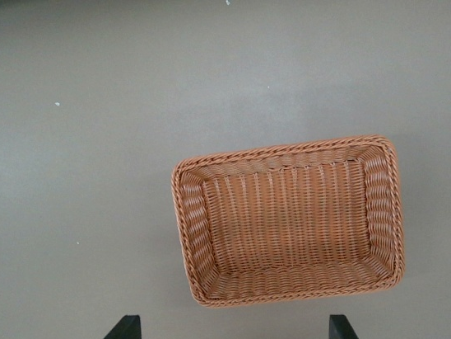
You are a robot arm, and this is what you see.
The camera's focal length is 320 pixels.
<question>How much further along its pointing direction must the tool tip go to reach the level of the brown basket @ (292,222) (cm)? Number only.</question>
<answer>39.4</answer>
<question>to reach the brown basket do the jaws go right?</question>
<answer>yes</answer>
